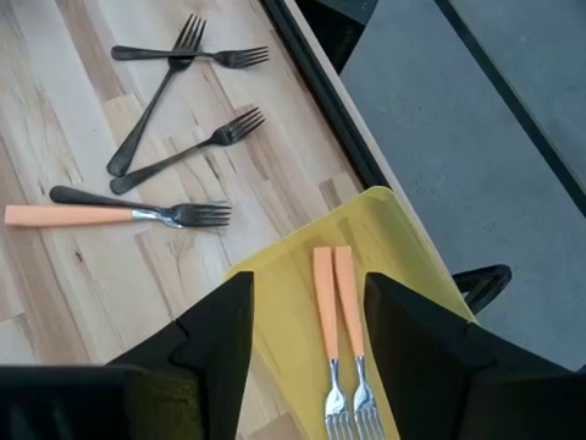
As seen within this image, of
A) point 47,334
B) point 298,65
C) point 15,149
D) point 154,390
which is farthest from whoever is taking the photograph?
point 298,65

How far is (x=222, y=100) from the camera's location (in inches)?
17.38

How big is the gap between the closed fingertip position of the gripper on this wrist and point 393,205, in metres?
0.290

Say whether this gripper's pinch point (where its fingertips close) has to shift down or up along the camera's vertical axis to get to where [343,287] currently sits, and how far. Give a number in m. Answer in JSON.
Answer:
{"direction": "down", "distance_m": 0.049}

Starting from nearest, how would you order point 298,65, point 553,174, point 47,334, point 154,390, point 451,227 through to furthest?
point 154,390
point 47,334
point 298,65
point 451,227
point 553,174

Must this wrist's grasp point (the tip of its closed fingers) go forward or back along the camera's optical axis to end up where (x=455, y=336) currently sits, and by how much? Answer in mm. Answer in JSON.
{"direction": "back", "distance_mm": 40}

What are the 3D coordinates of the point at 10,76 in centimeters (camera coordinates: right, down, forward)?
(-29.2, -14.8, 39.1)

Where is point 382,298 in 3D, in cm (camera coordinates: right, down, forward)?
(2.0, 1.8, 9.1)

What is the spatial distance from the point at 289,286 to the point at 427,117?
1.418 metres

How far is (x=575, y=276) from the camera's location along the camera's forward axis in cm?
153.7

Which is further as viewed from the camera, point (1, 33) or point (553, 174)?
point (553, 174)

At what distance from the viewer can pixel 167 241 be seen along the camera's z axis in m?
0.382

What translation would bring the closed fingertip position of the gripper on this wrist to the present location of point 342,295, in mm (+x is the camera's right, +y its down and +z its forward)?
(44, 56, 287)

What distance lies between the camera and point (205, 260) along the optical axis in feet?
1.266

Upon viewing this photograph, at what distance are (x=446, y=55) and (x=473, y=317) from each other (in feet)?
5.482

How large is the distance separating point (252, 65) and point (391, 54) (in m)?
1.399

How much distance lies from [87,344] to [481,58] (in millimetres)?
1956

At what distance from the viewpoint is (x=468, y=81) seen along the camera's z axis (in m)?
1.729

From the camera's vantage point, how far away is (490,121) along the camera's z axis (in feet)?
5.524

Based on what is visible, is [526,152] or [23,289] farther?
[526,152]

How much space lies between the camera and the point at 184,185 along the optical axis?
40.3 cm

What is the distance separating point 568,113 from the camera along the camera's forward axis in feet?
5.892

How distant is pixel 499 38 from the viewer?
185.3 cm

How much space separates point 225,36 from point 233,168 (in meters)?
0.171

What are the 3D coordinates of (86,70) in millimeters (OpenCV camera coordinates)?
(-223, -161, 412)

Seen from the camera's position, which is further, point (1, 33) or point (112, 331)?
point (1, 33)

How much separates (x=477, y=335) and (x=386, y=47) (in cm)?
181.6
